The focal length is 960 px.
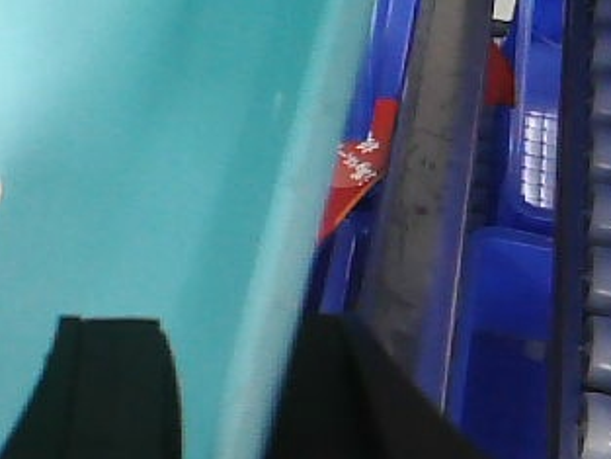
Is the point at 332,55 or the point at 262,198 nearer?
the point at 332,55

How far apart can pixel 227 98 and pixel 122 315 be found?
0.174ft

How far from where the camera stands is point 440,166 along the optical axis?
0.426m

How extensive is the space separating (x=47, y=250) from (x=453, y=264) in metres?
0.225

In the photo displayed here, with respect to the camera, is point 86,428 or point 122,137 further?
point 122,137

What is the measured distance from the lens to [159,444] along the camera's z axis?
0.304ft

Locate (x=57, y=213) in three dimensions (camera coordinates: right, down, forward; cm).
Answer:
(-5.4, -0.3, 20.9)

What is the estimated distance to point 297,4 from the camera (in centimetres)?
21.4

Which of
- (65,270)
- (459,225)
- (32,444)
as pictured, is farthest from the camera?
(459,225)

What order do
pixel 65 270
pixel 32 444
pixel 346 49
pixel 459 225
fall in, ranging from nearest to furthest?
pixel 32 444
pixel 346 49
pixel 65 270
pixel 459 225

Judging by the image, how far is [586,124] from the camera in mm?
509

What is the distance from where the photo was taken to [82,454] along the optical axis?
0.090 metres

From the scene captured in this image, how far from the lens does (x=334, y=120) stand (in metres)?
0.145

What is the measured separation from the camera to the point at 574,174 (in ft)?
1.619

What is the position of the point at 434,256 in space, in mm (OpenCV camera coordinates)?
(52, 10, 402)

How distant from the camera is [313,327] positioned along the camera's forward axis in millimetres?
114

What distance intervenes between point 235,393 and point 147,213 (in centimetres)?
11.7

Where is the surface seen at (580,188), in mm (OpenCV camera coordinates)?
(133, -21, 489)

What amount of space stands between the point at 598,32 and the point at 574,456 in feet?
0.797

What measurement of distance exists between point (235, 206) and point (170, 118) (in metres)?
0.025

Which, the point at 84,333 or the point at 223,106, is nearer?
the point at 84,333

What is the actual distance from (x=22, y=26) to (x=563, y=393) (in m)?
0.294

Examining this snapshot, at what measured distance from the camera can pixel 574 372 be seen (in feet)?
1.404
